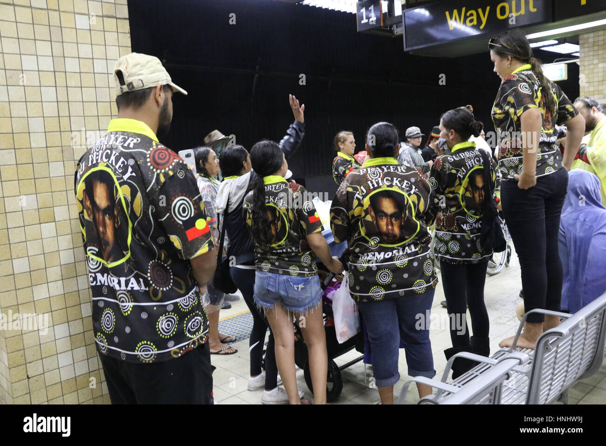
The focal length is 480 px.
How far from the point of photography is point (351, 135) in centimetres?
562

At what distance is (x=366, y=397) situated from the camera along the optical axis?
2898 millimetres

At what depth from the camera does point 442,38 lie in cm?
385

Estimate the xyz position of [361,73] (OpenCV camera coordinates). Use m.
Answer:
(1.26, -3.22, 10.30)

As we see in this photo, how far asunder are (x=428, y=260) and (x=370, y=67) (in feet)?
29.4

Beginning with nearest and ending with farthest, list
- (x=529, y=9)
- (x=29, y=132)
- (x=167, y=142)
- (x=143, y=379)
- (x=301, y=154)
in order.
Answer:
(x=143, y=379), (x=29, y=132), (x=529, y=9), (x=167, y=142), (x=301, y=154)

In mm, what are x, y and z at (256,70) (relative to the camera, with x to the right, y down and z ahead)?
(-795, -2609, 8172)

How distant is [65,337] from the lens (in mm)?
2197

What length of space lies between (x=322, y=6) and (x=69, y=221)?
7.98 meters

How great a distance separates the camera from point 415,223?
2.29m

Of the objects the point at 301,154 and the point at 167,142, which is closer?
the point at 167,142

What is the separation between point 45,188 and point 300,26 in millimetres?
7795

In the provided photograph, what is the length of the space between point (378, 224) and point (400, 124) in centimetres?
969

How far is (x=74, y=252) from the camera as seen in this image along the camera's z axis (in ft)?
7.25

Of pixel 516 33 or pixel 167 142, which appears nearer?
pixel 516 33

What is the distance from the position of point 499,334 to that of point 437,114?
32.1 ft

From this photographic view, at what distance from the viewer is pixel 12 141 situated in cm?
201

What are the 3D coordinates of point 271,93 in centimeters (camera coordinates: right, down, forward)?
(-57, -234, 861)

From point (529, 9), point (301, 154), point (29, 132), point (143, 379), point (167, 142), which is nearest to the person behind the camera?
point (143, 379)

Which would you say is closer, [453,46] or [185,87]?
[453,46]

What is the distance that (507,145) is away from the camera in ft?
7.38

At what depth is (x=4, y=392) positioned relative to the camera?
218 centimetres

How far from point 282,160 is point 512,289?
11.2 feet
